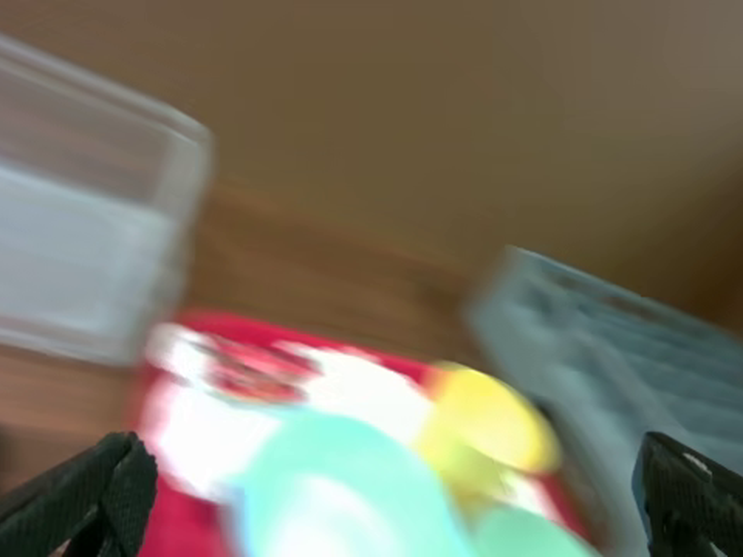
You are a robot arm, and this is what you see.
How far must the fingertips go to be at the yellow cup at pixel <488, 424> (cm)? Return JSON.
Answer: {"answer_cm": 26.4}
